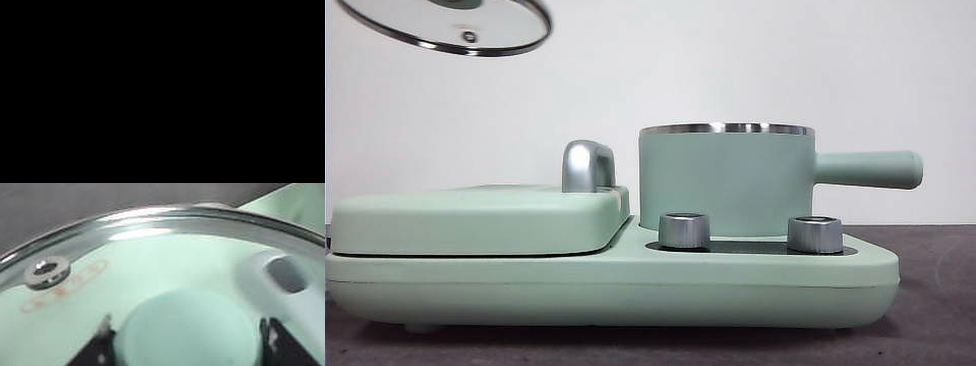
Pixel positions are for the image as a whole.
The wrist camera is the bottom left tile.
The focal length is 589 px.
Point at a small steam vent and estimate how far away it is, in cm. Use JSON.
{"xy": [47, 271], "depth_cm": 17.4}
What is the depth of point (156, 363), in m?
0.11
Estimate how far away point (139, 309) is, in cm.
11.7
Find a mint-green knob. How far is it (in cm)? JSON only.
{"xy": [189, 359], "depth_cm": 10.7}
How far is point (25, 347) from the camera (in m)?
0.16
